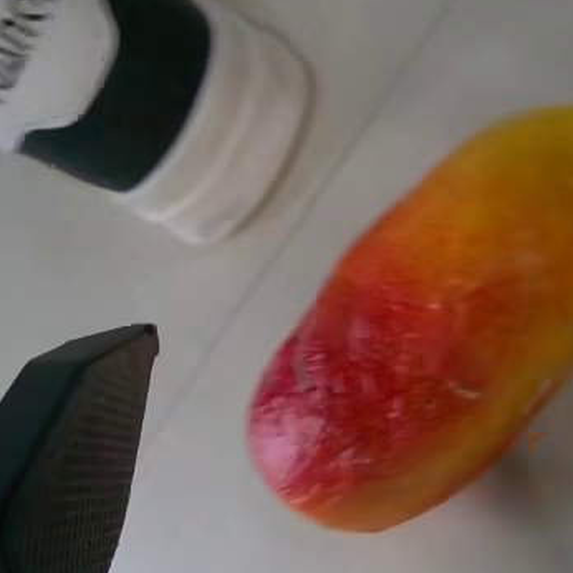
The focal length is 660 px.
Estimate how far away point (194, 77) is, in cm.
22.2
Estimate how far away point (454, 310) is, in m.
0.115
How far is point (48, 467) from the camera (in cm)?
6.5
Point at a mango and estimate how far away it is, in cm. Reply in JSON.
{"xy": [474, 308], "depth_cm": 11.4}
